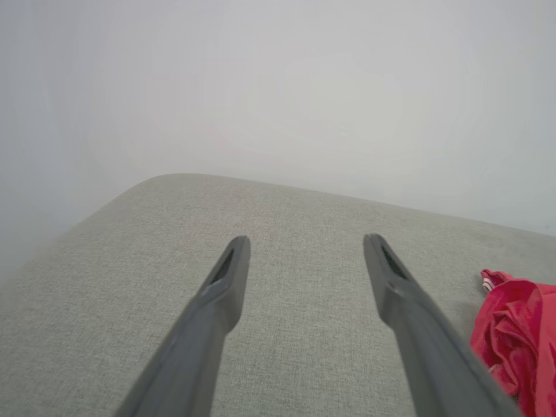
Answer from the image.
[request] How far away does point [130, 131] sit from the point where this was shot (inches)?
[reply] 25.5 inches
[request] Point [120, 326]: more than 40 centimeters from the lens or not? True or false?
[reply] false
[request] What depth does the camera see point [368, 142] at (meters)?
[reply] 0.596 meters
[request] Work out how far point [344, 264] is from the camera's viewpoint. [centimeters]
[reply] 30.7 centimeters
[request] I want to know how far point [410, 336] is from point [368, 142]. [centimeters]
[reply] 58.6 centimeters
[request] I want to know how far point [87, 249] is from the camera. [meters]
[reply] 0.321 meters
